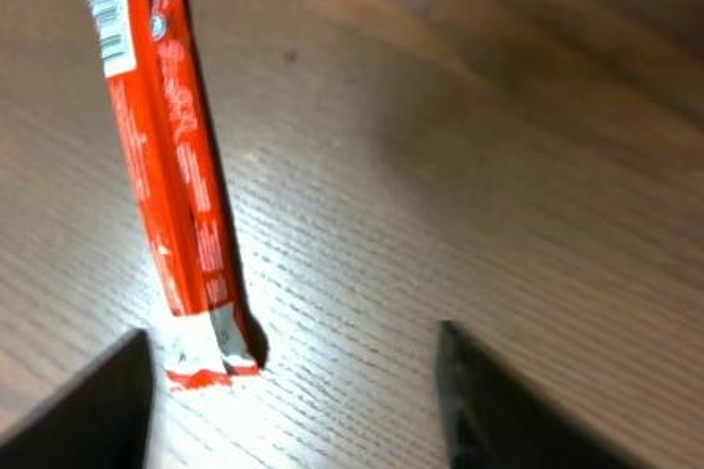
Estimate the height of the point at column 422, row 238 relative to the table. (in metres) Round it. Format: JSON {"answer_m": 0.00}
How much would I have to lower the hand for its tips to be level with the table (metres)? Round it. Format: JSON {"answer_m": 0.08}
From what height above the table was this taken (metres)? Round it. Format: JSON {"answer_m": 0.17}
